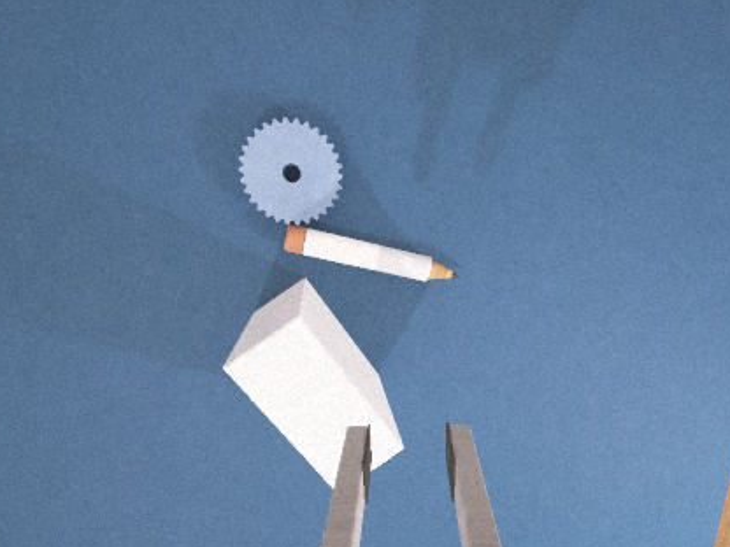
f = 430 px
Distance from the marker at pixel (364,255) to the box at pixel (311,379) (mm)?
94
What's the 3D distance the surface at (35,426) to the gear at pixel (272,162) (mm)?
211
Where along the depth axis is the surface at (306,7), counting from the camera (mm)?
245
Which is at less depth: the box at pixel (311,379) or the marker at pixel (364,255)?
box
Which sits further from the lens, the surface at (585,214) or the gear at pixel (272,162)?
surface at (585,214)
